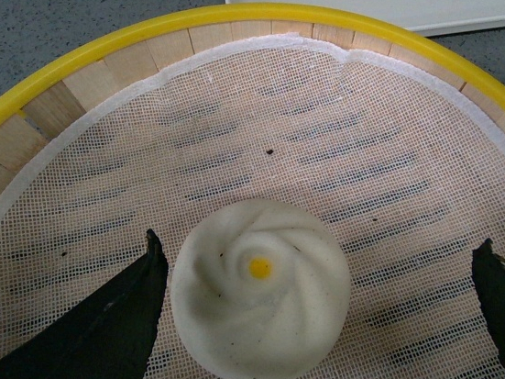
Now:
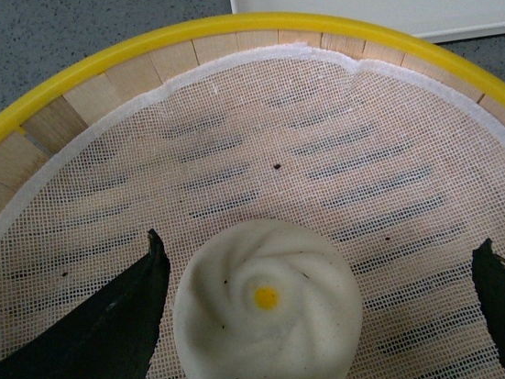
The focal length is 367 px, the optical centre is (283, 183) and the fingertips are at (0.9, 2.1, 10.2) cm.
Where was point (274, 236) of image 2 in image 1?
[267, 213]
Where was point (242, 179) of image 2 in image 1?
[236, 164]
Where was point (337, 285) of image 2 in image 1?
[327, 259]
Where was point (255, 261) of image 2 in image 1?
[249, 235]
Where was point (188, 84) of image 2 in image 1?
[183, 73]
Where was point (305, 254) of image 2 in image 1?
[296, 229]
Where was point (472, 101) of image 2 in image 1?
[455, 89]
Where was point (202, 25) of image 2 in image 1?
[197, 14]
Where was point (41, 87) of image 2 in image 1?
[40, 72]
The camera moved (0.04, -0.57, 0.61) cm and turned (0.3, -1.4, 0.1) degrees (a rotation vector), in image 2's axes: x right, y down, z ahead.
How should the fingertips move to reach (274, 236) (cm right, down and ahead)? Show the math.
Same point in image 1: (267, 213)
Lens distortion: small
Corrected for the turn = (267, 213) rotated by (-0.3, 1.4, -0.1) degrees = (276, 215)
Parallax in y = 215 - 236 = -21 px
Pixels from centre = 215 - 183 = 32 px
Depth = (focal length * move down - pixels from centre * move ahead) / parallax = (367 * (-0.57) - 32 * 0.61) / (-21) = (-209.19 - 19.52) / (-21) = -228.71 / (-21) = 10.9 cm
Right of the camera = (x - centre x) * depth / focal length = (274 - 283) * 10.9 / 367 = -0.3 cm
Down from the camera = (y - centre y) * depth / focal length = (236 - 183) * 10.9 / 367 = 1.6 cm
From the fingertips = (right, down, depth) - fingertips = (-0.3, 1.6, 10.9) - (0.9, 2.1, 10.2) = (-1.2, -0.5, 0.7) cm
Between the fingers? maybe
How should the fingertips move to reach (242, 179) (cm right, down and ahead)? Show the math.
Same point in image 1: (236, 164)
Lens distortion: small
Corrected for the turn = (236, 164) rotated by (-0.3, 1.4, -0.1) degrees = (245, 166)
Parallax in y = 166 - 179 = -13 px
Pixels from centre = 166 - 183 = -17 px
Depth = (focal length * move down - pixels from centre * move ahead) / parallax = (367 * (-0.57) - (-17) * 0.61) / (-13) = (-209.19 - (-10.37)) / (-13) = -198.82 / (-13) = 15.3 cm
Right of the camera = (x - centre x) * depth / focal length = (242 - 283) * 15.3 / 367 = -1.7 cm
Down from the camera = (y - centre y) * depth / focal length = (179 - 183) * 15.3 / 367 = -0.2 cm
From the fingertips = (right, down, depth) - fingertips = (-1.7, -0.2, 15.3) - (0.9, 2.1, 10.2) = (-2.6, -2.3, 5.1) cm
Between the fingers? no
